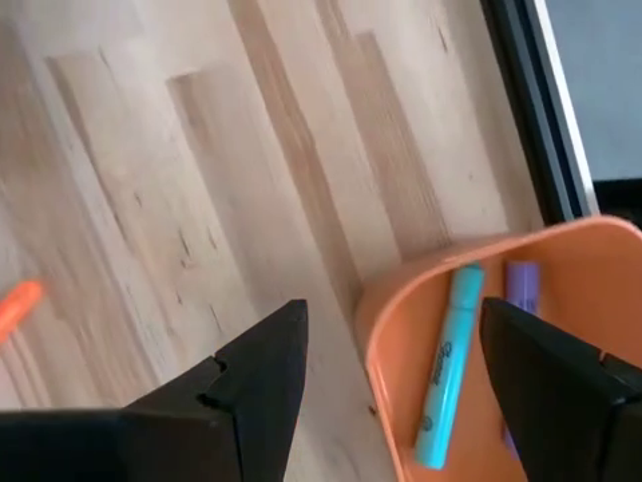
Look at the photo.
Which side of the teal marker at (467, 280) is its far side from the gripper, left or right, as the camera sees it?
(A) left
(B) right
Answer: (B)
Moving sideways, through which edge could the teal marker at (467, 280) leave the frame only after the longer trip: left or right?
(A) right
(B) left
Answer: (B)
